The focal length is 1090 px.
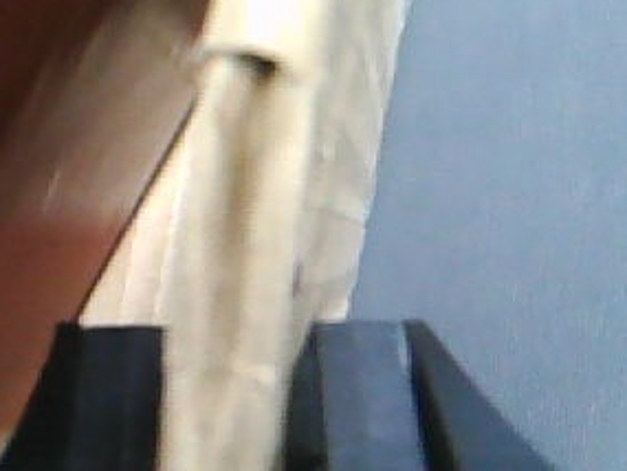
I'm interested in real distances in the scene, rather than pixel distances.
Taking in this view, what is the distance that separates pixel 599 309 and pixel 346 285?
0.405 m

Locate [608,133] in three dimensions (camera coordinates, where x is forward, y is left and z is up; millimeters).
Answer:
(593, -157, 55)

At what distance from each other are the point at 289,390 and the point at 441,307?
1.453 feet

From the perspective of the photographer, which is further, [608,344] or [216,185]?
[608,344]

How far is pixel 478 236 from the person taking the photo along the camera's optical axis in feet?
1.824

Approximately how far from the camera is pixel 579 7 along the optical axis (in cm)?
63.7

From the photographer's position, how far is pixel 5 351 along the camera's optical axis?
0.229 m

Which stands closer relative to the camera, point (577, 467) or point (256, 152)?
point (256, 152)

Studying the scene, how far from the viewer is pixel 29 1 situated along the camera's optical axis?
7.00 inches

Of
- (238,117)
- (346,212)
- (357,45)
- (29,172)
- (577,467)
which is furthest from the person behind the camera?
(577,467)

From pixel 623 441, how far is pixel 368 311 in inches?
4.91

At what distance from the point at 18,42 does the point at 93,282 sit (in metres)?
0.104

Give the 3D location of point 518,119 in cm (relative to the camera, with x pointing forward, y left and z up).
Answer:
(59.4, -11.1, 6.3)

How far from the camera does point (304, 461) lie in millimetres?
96

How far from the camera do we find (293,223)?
91mm

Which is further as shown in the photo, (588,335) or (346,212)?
(588,335)

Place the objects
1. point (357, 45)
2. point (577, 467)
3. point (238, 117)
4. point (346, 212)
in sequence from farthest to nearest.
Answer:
point (577, 467) > point (346, 212) > point (357, 45) > point (238, 117)

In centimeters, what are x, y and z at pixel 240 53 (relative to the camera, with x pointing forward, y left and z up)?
(8.8, 0.6, 1.5)

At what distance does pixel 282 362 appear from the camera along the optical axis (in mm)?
93

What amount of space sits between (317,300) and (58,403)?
29 millimetres

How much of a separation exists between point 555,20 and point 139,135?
435 mm

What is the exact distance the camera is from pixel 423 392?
0.330ft

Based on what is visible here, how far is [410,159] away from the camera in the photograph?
577mm
